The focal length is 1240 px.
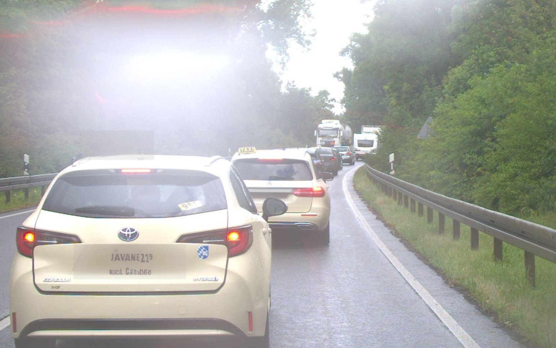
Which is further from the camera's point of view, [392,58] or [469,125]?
[392,58]

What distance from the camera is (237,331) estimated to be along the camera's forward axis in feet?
25.5

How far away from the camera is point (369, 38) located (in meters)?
63.0

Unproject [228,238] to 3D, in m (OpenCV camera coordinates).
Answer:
(-0.32, 0.41, 7.85)

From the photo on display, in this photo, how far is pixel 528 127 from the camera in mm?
27228

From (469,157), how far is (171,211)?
2625 cm

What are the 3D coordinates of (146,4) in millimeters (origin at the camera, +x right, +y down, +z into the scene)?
(-6977, -8904, 65700)

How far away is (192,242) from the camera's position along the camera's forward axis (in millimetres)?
7784

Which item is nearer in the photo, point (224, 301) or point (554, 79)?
point (224, 301)

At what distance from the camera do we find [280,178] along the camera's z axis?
18177 mm

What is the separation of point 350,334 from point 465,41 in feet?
171

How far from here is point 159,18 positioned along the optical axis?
65.4 m

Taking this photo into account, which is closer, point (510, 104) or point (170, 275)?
point (170, 275)

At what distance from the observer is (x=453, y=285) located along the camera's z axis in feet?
44.7

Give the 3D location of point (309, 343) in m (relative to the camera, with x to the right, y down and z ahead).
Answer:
(0.24, 1.31, 9.62)

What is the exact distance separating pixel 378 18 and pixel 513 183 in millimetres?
34365

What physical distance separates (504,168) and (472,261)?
54.0ft

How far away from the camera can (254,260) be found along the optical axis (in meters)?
7.89

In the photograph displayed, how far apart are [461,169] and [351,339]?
1038 inches

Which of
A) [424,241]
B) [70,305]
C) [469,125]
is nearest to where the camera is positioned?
[70,305]

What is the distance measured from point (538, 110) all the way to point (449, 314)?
16.6 meters

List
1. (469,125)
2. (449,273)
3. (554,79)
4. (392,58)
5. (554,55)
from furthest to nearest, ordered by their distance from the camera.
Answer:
(392,58) → (469,125) → (554,55) → (554,79) → (449,273)

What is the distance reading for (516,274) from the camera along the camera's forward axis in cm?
1386
